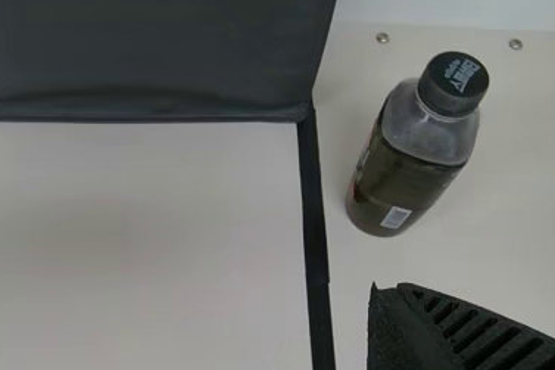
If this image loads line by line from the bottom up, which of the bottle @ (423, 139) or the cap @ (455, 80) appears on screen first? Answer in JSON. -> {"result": "the bottle"}
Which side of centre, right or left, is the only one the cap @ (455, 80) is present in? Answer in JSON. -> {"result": "right"}
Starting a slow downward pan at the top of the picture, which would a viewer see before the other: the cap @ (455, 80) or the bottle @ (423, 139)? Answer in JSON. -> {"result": "the cap"}
